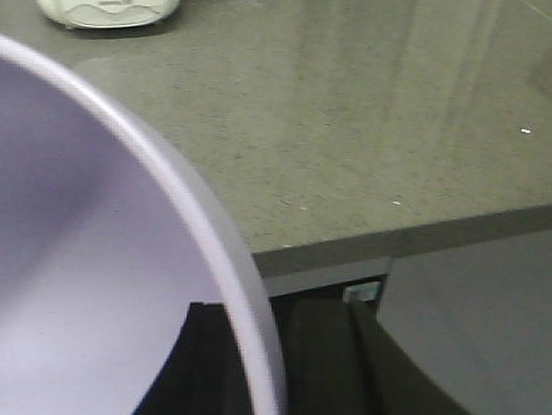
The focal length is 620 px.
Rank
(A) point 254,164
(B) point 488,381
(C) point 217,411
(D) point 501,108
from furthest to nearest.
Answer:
1. (B) point 488,381
2. (D) point 501,108
3. (A) point 254,164
4. (C) point 217,411

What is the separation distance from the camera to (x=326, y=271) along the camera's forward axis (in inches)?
24.97

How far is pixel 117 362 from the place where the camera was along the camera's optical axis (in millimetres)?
150

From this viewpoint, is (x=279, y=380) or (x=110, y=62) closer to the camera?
(x=279, y=380)

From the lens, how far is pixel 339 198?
641 mm

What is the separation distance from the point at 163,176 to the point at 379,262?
57.9 cm

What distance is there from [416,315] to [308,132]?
25.5 centimetres

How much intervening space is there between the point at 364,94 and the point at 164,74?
0.264 meters

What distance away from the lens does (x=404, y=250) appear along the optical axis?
2.101 feet

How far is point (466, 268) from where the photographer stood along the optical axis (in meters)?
0.717

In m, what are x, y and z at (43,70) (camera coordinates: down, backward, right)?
(-0.021, -0.093, -0.035)

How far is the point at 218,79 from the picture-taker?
81.0 cm

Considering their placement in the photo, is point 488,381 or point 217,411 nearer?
point 217,411

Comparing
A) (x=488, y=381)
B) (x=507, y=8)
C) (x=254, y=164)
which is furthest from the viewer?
(x=507, y=8)

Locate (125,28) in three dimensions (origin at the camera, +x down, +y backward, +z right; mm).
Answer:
(-263, -903, -221)

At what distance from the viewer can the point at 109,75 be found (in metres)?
0.793

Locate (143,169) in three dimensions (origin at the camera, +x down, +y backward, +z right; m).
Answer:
(-0.008, -0.125, -0.027)

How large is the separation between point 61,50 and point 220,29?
0.232m

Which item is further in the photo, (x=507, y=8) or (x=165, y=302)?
(x=507, y=8)

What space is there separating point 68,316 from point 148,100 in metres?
0.633

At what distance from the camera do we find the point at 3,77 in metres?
0.109

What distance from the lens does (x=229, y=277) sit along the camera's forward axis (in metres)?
0.090
